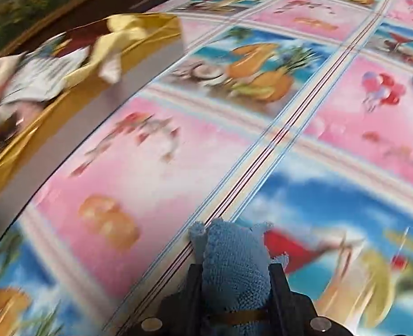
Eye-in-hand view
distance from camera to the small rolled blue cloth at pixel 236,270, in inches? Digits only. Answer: 3.8
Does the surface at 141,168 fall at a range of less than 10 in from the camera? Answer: yep
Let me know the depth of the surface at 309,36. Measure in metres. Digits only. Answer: 0.254
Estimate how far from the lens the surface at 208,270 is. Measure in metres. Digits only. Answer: 0.100
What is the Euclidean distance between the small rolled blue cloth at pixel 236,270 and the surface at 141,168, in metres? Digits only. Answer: 0.105
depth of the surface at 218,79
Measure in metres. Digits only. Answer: 0.226
